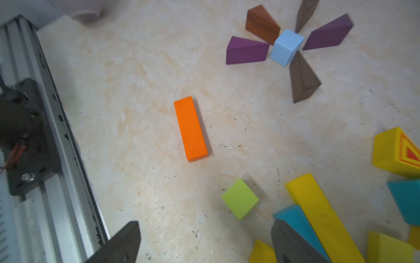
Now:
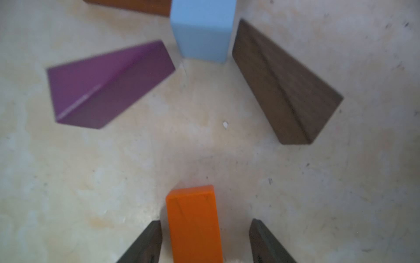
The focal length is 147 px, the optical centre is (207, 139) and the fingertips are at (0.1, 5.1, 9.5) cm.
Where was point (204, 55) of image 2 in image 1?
[278, 59]
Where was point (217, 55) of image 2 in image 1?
[283, 63]
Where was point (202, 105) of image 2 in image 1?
[268, 76]
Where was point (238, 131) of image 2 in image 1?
[278, 91]
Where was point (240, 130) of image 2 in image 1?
[278, 91]
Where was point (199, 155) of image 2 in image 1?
[257, 90]
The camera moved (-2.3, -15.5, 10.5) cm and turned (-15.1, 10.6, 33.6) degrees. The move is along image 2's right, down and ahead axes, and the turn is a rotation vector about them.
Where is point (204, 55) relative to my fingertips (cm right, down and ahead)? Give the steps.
Same point in image 1: (278, 59)
Lens distortion: small, but non-square pixels can throw off triangulation
Depth by eye: about 9.1 cm
Right of the camera: about -0.2 cm
Down from the camera: about -4.9 cm
From the fingertips = (right, down, depth) - fingertips = (-0.2, -4.9, 9.1) - (0.1, 5.1, 9.5) = (-0.3, -10.0, -0.4) cm
Would closing now pinch that exact spot? no
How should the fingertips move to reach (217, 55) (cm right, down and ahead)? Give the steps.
Same point in image 1: (283, 63)
Lens distortion: small, but non-square pixels can throw off triangulation
Depth by eye: about 9.0 cm
Right of the camera: about 0.6 cm
Down from the camera: about -4.8 cm
From the fingertips = (right, down, depth) - fingertips = (0.6, -4.8, 9.0) - (0.1, 5.1, 9.5) = (0.5, -9.9, -0.5) cm
Would closing now pinch that exact spot? no
